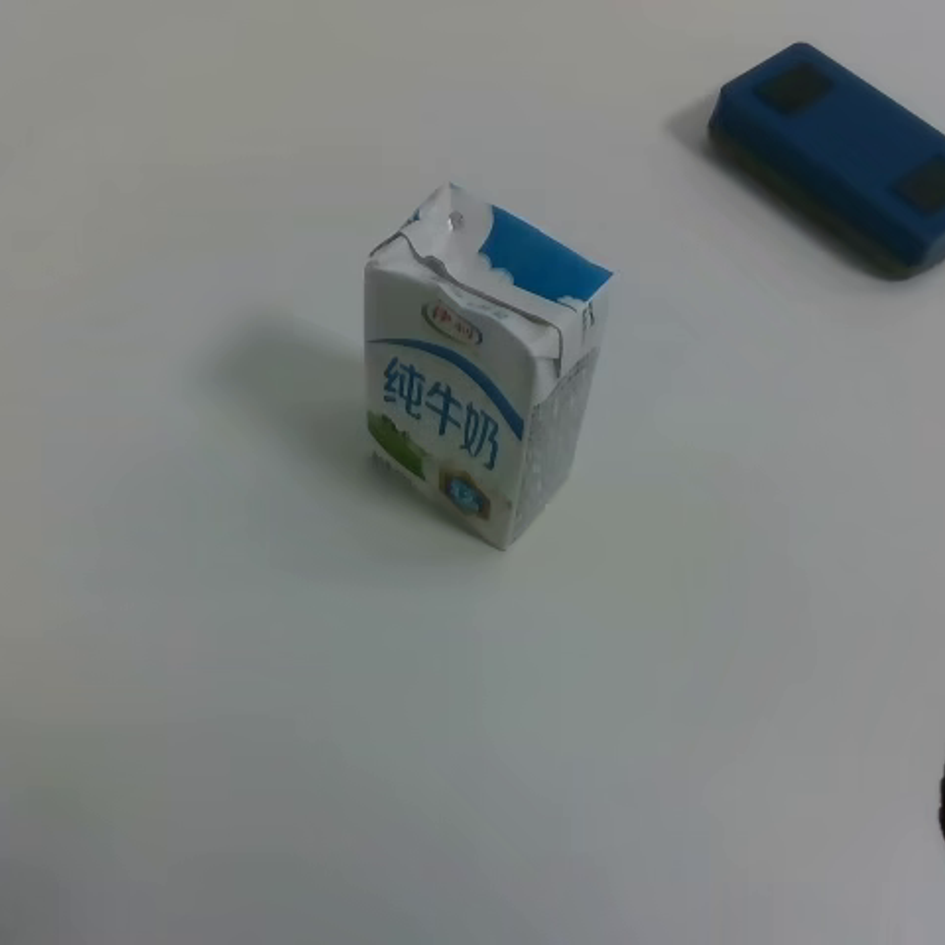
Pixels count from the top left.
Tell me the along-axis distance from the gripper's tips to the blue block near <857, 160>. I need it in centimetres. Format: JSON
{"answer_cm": 39.6}
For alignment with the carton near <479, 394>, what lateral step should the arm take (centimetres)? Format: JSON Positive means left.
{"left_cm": -1.6}
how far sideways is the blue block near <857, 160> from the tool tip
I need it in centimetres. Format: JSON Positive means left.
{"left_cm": -17.5}
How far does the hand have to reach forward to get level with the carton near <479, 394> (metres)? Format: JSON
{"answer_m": 0.243}
